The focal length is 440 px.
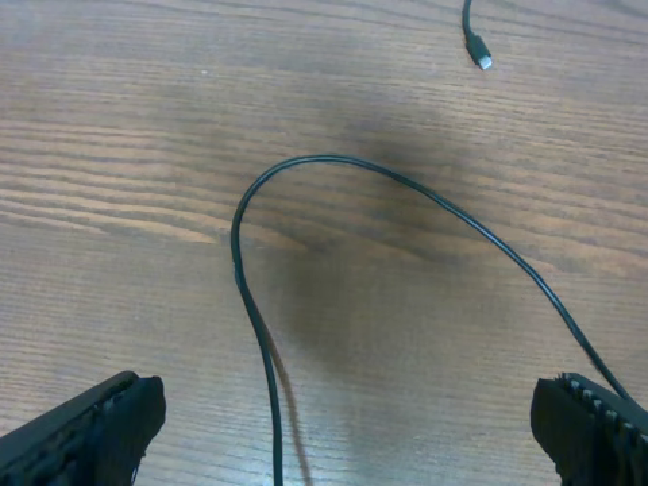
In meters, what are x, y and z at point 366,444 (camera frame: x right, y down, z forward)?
(0.025, 0.115, 0.248)

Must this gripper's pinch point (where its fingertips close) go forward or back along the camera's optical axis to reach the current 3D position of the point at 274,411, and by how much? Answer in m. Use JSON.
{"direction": "forward", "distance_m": 0.162}

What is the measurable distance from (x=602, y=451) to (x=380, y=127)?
0.268 m

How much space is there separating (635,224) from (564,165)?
61 millimetres

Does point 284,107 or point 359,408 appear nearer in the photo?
point 359,408

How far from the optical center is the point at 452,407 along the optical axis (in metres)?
0.252

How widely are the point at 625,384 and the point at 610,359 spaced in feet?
0.051

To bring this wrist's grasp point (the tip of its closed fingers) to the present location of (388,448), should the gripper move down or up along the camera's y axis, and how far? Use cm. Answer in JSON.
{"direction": "down", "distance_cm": 8.3}

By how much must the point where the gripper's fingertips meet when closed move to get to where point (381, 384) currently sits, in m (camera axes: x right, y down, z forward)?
(0.029, 0.050, 0.164)

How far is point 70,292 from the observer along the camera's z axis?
0.289 meters

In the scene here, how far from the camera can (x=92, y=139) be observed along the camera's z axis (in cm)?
32.7

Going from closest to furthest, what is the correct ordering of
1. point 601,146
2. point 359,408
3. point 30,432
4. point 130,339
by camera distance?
1. point 30,432
2. point 359,408
3. point 130,339
4. point 601,146

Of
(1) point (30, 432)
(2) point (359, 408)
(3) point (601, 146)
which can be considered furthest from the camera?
(3) point (601, 146)

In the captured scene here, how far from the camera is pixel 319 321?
0.273 metres

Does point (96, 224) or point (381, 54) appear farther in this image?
point (381, 54)

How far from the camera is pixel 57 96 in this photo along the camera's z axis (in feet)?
1.121

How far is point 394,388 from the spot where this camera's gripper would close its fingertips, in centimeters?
17.4

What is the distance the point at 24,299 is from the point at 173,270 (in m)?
0.095

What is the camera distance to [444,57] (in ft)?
1.093

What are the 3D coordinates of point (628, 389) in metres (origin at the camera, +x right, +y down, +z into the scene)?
(0.181, 0.087, 0.248)

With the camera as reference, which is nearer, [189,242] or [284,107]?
[189,242]

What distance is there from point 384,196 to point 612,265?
0.511 feet

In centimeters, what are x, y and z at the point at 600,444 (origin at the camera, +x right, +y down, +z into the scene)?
(5.2, 3.8, 7.8)

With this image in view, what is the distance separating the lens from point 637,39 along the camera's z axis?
329mm

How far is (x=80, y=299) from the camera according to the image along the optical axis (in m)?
0.288

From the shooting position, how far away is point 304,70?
13.23 inches

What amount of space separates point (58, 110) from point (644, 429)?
390 millimetres
